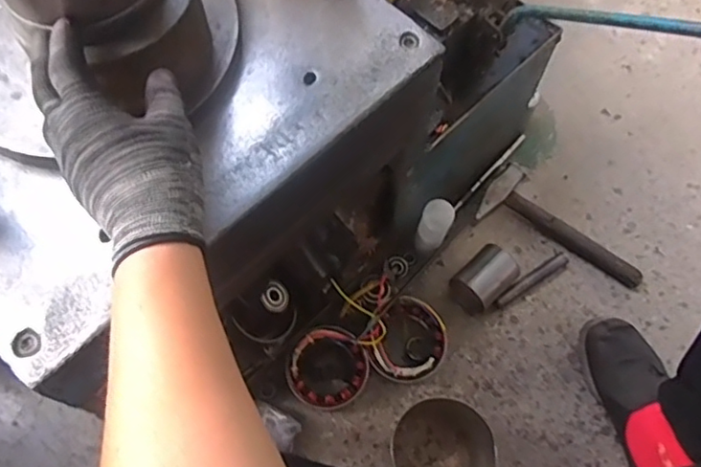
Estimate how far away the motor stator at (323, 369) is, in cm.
83.8
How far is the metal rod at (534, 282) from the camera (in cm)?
91.2
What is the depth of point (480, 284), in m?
0.854
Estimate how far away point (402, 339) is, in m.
0.828
